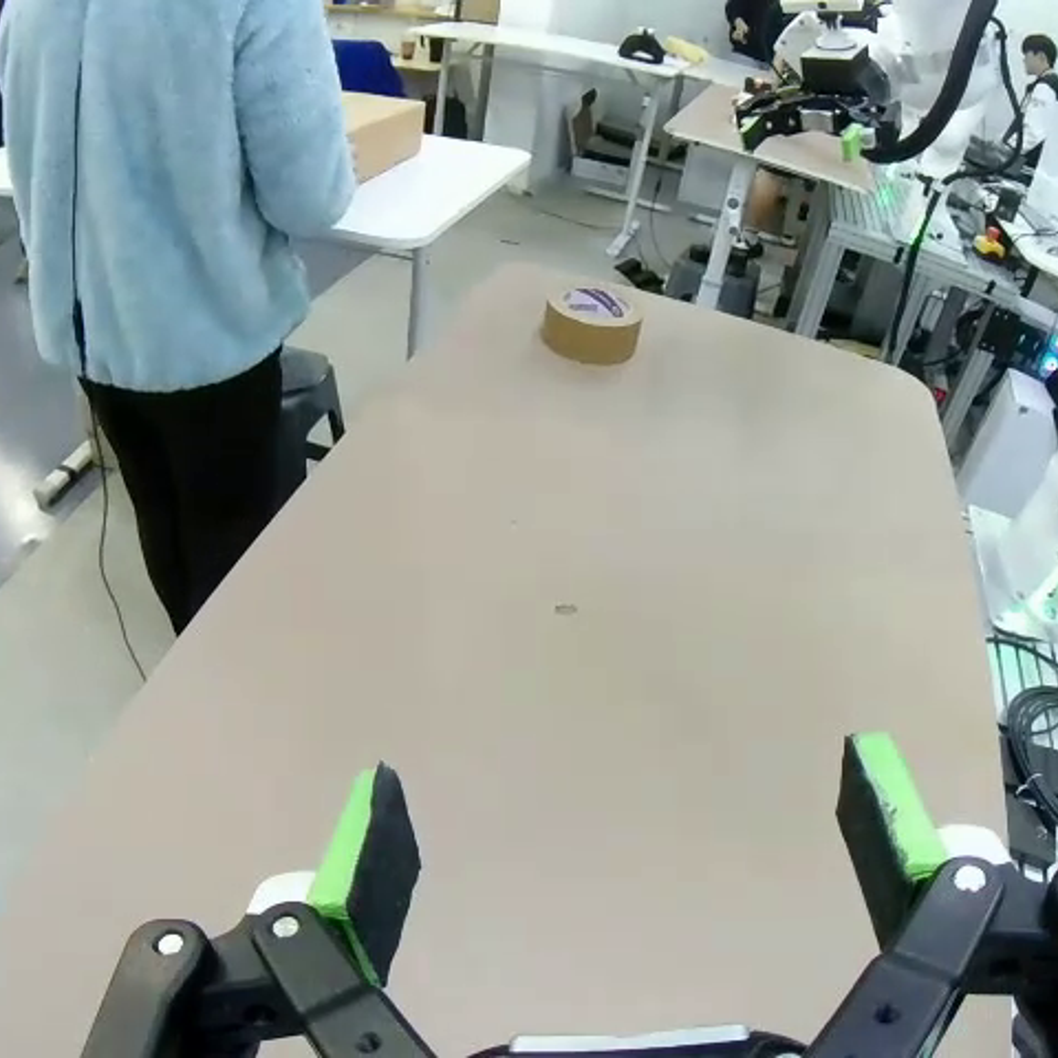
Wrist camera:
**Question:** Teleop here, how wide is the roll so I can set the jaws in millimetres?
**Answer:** 103

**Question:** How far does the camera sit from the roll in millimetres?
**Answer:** 838

